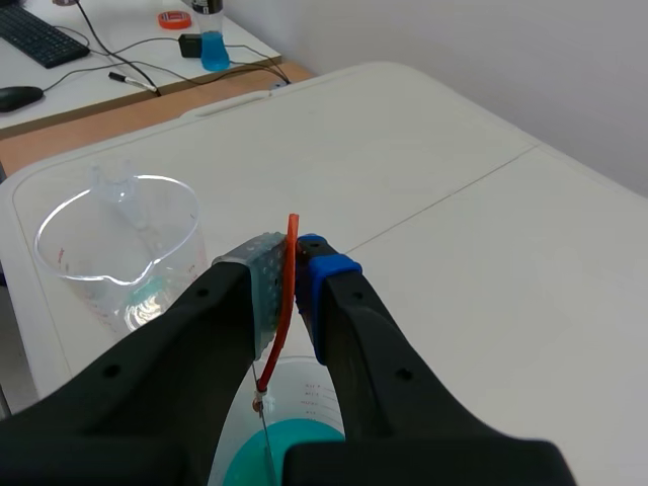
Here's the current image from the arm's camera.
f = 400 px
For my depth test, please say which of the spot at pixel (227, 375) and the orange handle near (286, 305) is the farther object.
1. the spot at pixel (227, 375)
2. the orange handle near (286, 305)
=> 2.
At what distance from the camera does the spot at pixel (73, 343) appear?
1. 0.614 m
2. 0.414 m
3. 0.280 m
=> 3.
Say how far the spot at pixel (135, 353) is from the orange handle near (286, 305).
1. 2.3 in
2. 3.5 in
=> 1.
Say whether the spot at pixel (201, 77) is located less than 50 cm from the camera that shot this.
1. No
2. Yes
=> 1.
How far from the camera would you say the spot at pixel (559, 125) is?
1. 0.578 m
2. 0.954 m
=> 1.
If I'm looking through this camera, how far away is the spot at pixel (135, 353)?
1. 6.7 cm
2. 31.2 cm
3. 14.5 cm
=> 1.
